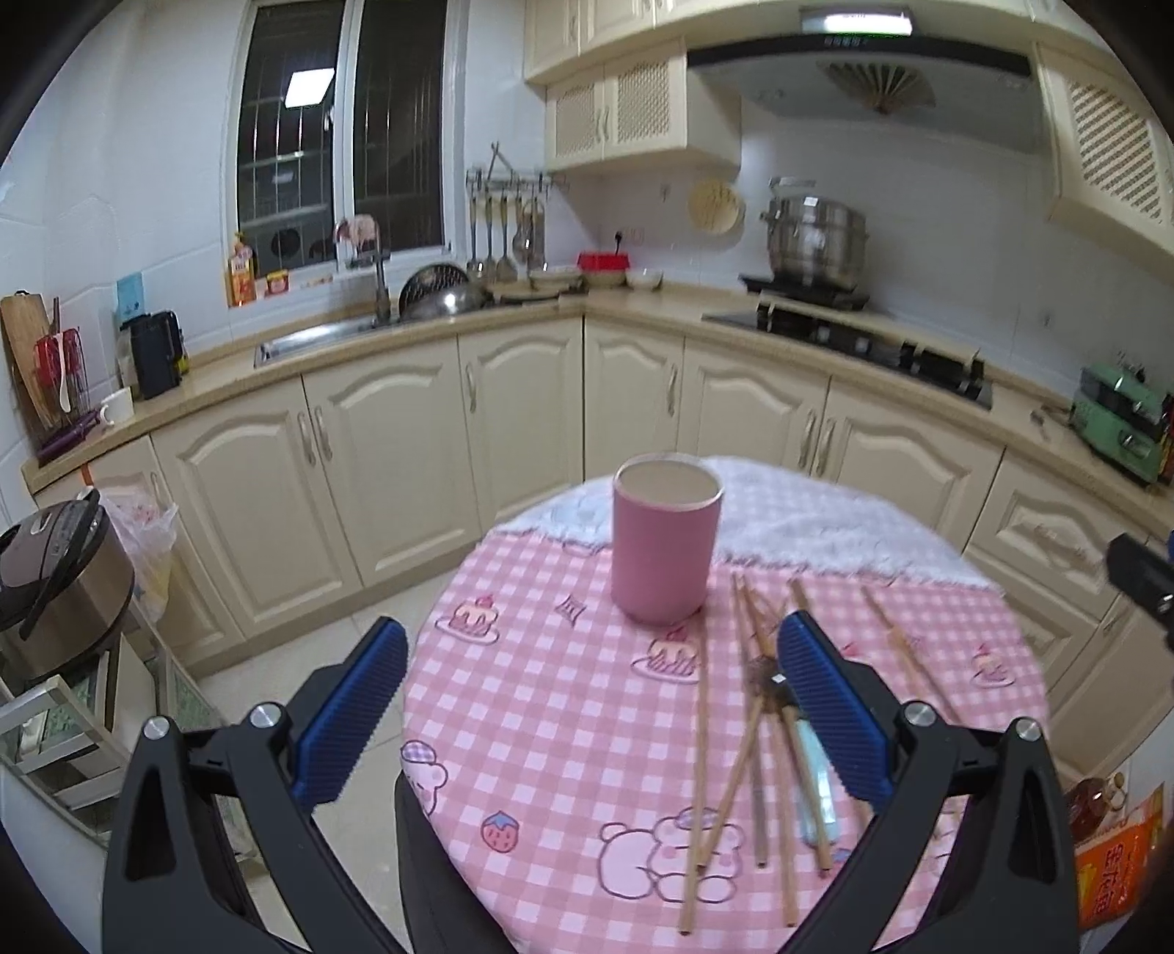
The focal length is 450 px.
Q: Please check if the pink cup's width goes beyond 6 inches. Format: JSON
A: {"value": false}
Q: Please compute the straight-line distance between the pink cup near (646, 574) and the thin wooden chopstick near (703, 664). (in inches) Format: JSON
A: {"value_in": 3.2}
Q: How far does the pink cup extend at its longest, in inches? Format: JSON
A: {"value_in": 5.3}
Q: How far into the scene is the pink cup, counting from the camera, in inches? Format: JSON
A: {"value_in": 12.8}
